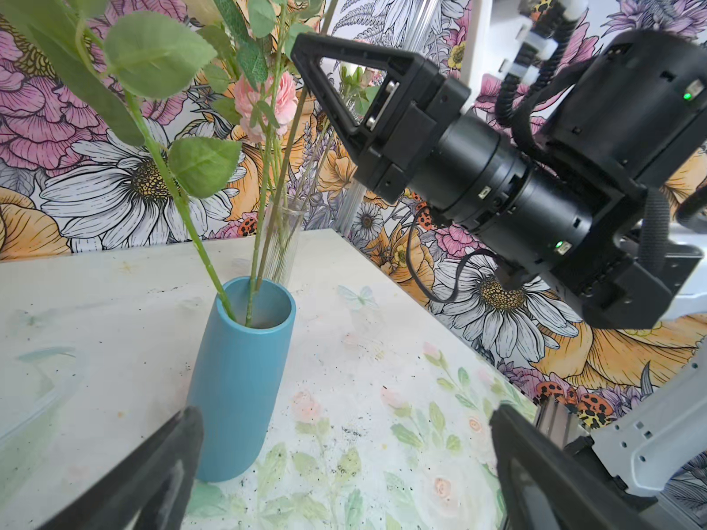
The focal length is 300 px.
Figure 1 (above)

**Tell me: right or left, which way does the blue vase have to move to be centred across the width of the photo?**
right

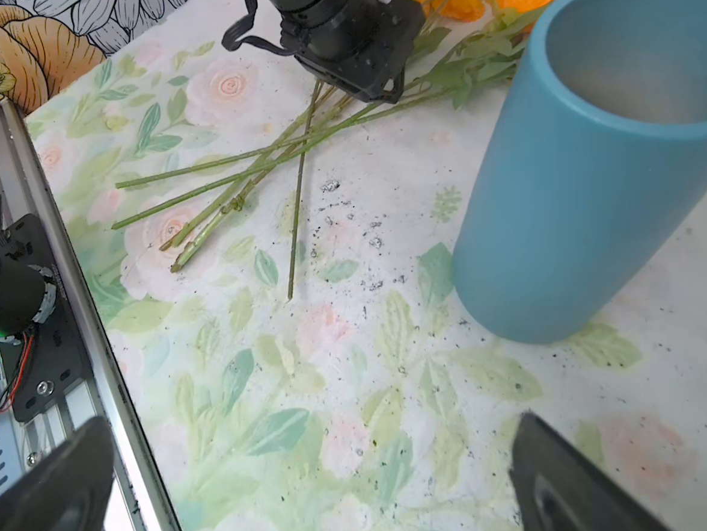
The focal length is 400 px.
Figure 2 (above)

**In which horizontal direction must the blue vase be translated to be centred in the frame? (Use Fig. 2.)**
left

